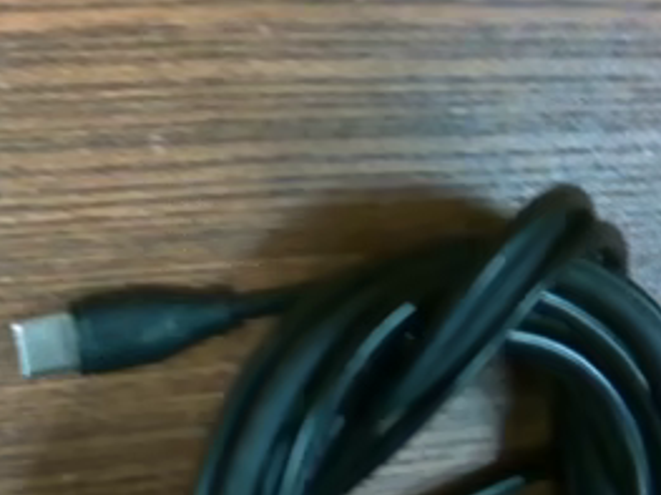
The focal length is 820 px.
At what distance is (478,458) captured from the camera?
0.436 feet

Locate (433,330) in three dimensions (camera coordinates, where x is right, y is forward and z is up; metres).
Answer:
(0.012, 0.107, -0.011)

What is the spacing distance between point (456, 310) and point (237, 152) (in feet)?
0.118

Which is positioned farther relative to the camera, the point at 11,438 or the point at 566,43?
the point at 566,43

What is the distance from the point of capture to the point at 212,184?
0.113 meters

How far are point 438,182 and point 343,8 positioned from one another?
28 millimetres

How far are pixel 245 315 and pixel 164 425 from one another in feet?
0.064

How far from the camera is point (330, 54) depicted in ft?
0.390

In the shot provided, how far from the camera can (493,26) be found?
0.421 feet

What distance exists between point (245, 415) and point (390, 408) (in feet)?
0.061

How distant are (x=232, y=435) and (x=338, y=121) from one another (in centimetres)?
4.7

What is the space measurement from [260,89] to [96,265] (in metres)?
0.033

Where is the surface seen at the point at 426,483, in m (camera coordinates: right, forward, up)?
(0.014, 0.130, -0.037)

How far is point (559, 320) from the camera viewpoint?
0.390ft

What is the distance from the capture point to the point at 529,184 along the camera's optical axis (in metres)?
0.133

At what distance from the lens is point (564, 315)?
118mm

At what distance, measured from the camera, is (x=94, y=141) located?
0.350 feet

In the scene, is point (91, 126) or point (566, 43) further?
point (566, 43)

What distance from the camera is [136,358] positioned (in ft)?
0.360

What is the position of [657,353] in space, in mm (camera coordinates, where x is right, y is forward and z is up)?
(44, 124, -15)

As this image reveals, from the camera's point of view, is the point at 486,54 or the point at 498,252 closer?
the point at 498,252
